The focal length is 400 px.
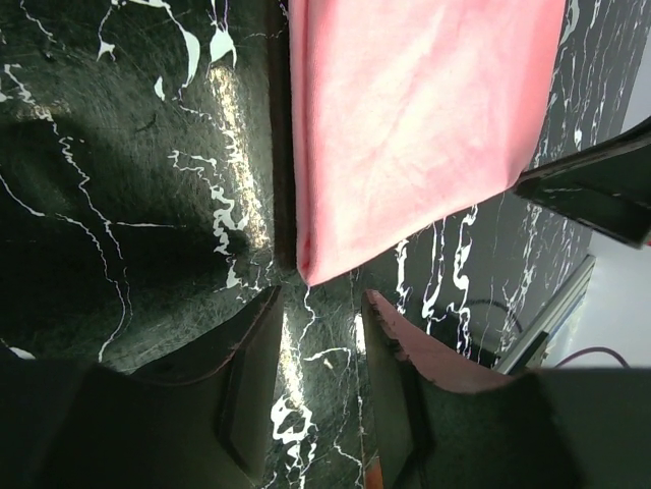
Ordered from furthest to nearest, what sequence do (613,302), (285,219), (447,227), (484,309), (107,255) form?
(613,302) → (484,309) → (447,227) → (285,219) → (107,255)

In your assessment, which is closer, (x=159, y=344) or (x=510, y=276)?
(x=159, y=344)

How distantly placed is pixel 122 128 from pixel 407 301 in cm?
19.6

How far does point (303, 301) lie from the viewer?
188 millimetres

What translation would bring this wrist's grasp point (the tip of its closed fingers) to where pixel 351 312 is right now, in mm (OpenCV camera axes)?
(15, 16, 69)

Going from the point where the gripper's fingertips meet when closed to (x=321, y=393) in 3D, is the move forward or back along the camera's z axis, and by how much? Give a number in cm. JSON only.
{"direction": "forward", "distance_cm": 7.4}

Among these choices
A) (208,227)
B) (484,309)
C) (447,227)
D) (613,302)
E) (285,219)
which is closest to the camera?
(208,227)

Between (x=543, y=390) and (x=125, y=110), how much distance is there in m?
0.118

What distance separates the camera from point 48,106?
0.098 metres

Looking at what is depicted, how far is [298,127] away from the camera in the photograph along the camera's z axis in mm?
146

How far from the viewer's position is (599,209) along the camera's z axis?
0.816 feet

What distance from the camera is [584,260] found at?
653 mm

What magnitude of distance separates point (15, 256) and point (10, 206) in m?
0.013

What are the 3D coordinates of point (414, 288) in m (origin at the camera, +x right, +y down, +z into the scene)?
(0.057, 0.026, 0.260)

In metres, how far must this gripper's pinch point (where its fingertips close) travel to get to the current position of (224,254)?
0.040

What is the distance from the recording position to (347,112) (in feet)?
0.514

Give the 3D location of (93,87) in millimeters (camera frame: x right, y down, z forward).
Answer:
(-61, -42, 103)

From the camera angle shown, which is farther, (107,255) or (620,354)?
(620,354)

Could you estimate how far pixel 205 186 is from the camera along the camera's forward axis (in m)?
0.134

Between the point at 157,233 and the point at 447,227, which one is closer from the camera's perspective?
the point at 157,233

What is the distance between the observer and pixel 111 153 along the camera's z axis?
11.1 centimetres

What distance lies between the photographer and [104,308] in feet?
0.404

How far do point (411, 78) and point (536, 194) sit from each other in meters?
0.140

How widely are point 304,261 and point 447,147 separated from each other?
0.106 metres

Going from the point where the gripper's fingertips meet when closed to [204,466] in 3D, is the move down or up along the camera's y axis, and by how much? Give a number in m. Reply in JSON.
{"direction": "down", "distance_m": 0.017}

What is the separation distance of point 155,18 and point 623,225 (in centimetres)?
27.3

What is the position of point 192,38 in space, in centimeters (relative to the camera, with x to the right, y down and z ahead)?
(-4.0, -6.2, 11.6)
